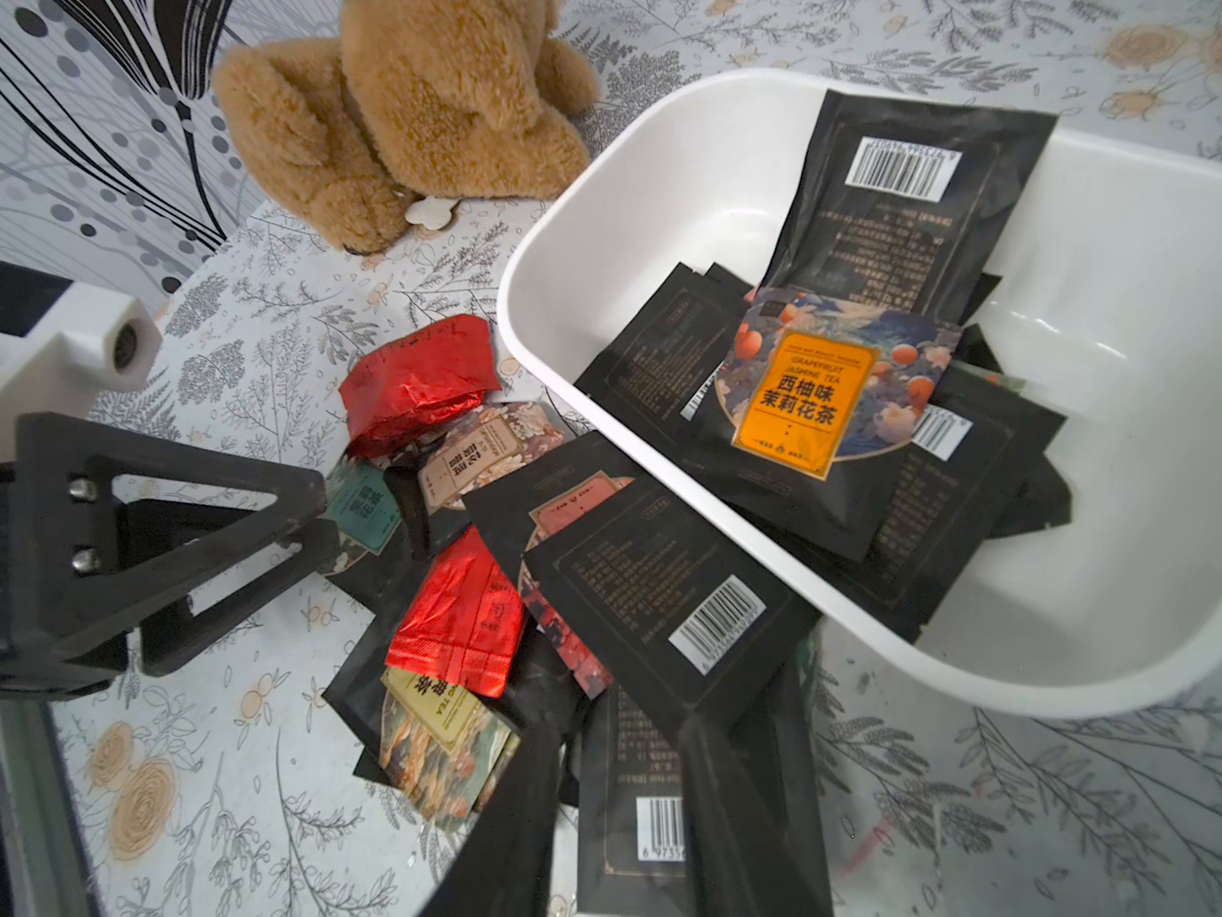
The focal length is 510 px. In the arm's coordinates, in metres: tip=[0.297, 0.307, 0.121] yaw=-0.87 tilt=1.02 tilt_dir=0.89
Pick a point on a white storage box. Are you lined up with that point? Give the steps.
White storage box: pixel (1168, 313)
Spot straight below the gripper: (708, 765)
Gap right in the picture ≈ 0.166 m
Gap up in the picture ≈ 0.121 m
Picture right, in the arm's axes = (cos(yaw), sin(yaw)) = (cos(-0.87), sin(-0.87)) = (0.645, -0.764)
Picture up, in the arm's axes = (-sin(yaw), cos(yaw)) = (0.764, 0.645)
Move = gap right * picture right + gap up * picture up = 0.166 * (0.645, -0.764) + 0.121 * (0.764, 0.645) = (0.200, -0.049) m
New position = tip + move = (0.297, 0.307) + (0.200, -0.049) = (0.497, 0.258) m
Distance to move = sqrt(0.200^2 + (-0.049)^2) = 0.206 m
Lined up (within 0.02 m)? 0.206 >= 0.02, so no
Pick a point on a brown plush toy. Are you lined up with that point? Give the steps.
Brown plush toy: pixel (298, 135)
Spot straight below the gripper: (708, 765)
Gap right in the picture ≈ -0.199 m
Gap up in the picture ≈ 0.293 m
Picture right, in the arm's axes = (cos(yaw), sin(yaw)) = (cos(-0.87), sin(-0.87)) = (0.645, -0.764)
Picture up, in the arm's axes = (-sin(yaw), cos(yaw)) = (0.764, 0.645)
Move = gap right * picture right + gap up * picture up = -0.199 * (0.645, -0.764) + 0.293 * (0.764, 0.645) = (0.095, 0.341) m
New position = tip + move = (0.297, 0.307) + (0.095, 0.341) = (0.392, 0.648) m
Distance to move = sqrt(0.095^2 + 0.341^2) = 0.354 m
Lined up (within 0.02 m)? 0.354 >= 0.02, so no
